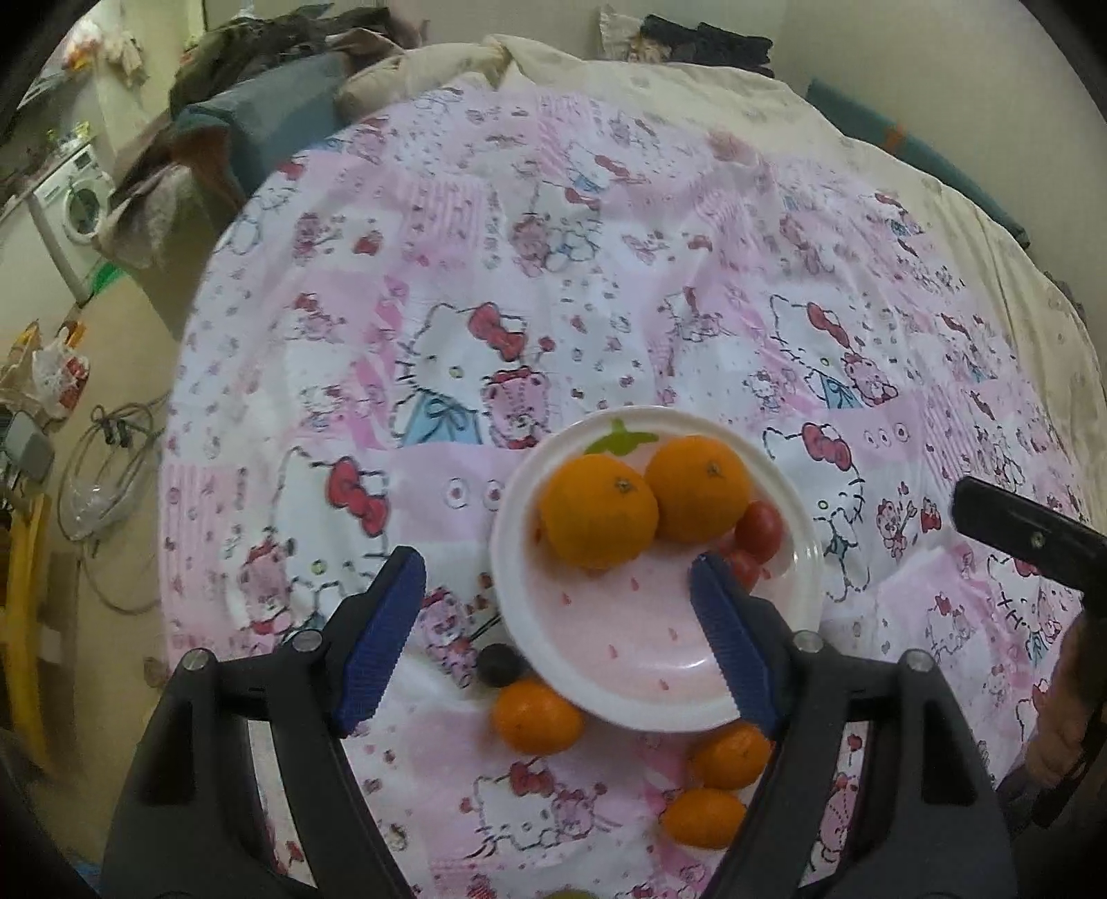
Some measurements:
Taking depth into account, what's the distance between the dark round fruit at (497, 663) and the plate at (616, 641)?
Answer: 6.5 cm.
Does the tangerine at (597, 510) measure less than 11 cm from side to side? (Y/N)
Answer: Y.
